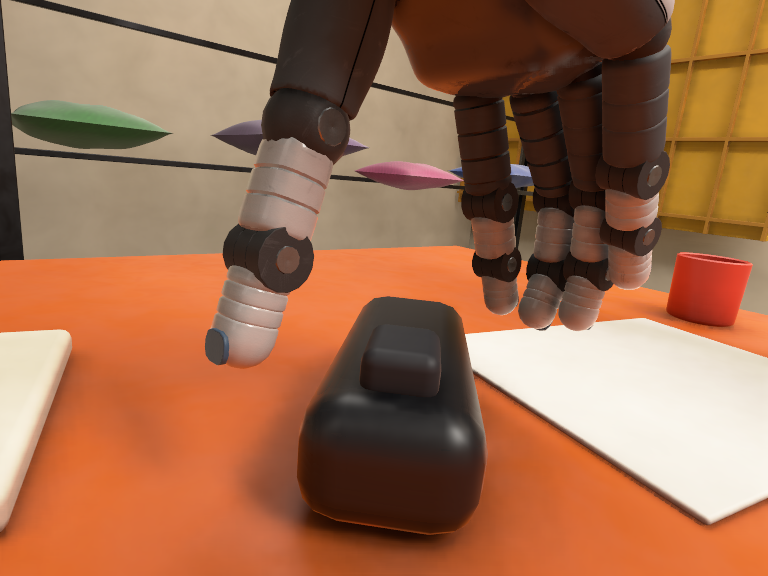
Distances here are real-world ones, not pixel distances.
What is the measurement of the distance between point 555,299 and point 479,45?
13.6 centimetres

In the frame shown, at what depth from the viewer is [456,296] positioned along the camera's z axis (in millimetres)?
541

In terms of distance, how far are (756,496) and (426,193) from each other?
457.9cm

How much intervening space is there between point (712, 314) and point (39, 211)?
10.830ft

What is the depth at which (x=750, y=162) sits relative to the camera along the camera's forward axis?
3027 mm

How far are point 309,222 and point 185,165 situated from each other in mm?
2097

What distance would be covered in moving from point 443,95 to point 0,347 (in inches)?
185.37

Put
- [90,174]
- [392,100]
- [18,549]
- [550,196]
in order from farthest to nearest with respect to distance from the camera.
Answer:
[392,100] > [90,174] > [550,196] > [18,549]

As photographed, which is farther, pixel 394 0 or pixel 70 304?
pixel 70 304

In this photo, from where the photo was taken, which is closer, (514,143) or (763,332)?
(763,332)

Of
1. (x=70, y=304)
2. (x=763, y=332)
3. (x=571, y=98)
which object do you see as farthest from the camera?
(x=763, y=332)

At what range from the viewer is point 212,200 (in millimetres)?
3365

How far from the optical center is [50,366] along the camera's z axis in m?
0.241

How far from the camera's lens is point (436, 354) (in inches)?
6.92

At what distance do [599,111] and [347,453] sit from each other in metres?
0.166

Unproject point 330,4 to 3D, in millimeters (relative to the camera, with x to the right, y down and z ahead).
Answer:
(-18, -96, 159)

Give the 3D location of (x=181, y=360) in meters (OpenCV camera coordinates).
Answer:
(-0.130, 0.047, 0.303)

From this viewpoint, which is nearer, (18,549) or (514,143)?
(18,549)

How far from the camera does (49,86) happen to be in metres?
2.649

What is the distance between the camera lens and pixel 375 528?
0.570 ft

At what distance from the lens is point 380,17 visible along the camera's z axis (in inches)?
6.63

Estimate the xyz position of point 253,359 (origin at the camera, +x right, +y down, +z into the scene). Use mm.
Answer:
(-46, 25, 165)

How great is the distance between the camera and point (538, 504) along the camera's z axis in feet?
0.640
